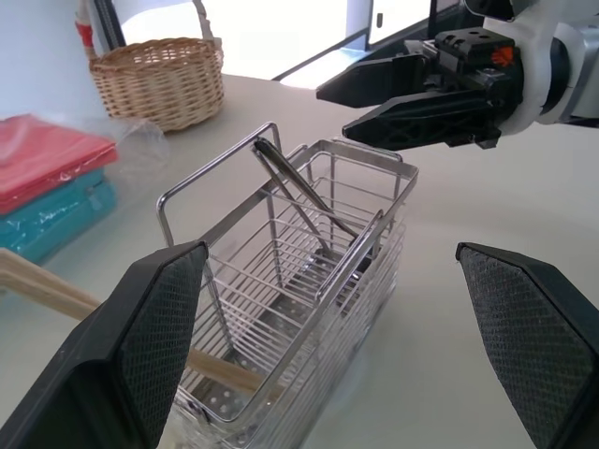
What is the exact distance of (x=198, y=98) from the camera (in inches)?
22.71

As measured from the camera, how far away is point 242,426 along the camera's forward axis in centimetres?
13.6

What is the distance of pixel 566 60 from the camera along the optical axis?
0.650ft

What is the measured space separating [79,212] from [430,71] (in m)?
0.382

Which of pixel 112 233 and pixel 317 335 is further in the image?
pixel 112 233

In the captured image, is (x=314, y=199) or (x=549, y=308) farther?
(x=314, y=199)

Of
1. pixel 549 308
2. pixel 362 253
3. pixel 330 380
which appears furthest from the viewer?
pixel 330 380

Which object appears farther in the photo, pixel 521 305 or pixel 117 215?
pixel 117 215

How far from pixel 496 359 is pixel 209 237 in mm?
167

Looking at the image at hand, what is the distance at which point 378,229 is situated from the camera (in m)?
0.195

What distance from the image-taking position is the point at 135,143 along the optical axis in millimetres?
484

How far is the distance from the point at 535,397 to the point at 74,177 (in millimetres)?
448

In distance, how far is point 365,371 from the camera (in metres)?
0.283

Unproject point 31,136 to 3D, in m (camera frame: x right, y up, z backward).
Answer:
(-0.331, 0.112, -0.452)

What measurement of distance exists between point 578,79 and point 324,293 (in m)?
0.178

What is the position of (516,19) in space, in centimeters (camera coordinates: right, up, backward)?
(11.5, 11.0, -19.4)

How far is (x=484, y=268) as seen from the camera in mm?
90

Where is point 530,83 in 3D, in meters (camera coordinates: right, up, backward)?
(0.121, 0.075, -0.191)

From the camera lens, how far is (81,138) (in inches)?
17.40

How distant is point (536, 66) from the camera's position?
188mm

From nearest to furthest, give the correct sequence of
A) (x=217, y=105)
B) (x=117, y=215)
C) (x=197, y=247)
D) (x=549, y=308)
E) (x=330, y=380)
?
(x=549, y=308), (x=197, y=247), (x=330, y=380), (x=117, y=215), (x=217, y=105)

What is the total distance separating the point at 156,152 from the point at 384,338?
39.3 centimetres

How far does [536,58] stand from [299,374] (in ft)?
0.653
